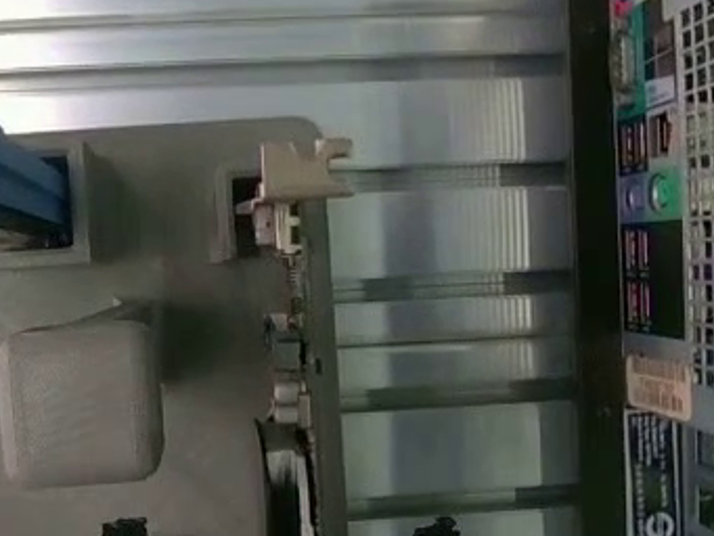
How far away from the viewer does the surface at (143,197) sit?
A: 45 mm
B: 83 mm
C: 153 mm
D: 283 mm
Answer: D
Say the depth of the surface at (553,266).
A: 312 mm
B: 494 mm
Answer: A
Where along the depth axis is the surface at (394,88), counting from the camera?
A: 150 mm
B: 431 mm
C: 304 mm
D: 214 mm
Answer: C
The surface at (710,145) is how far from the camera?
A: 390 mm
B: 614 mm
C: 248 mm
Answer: C
